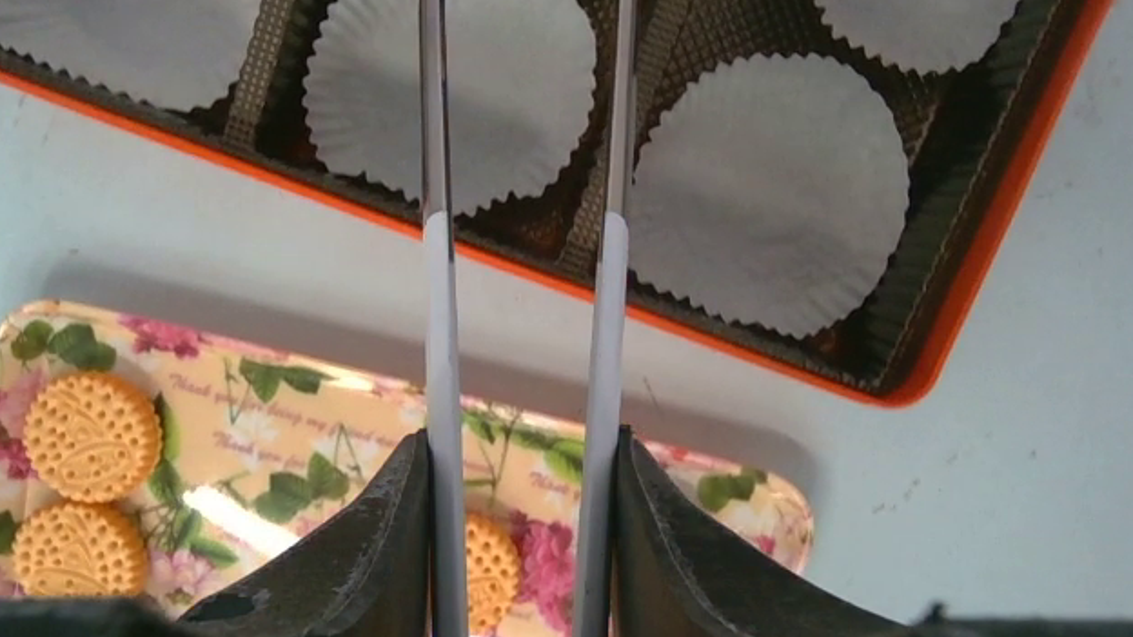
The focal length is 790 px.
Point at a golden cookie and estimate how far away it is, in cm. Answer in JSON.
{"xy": [93, 421], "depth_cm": 27.6}
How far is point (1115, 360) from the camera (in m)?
0.275
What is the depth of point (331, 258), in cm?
27.7
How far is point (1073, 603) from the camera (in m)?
0.293
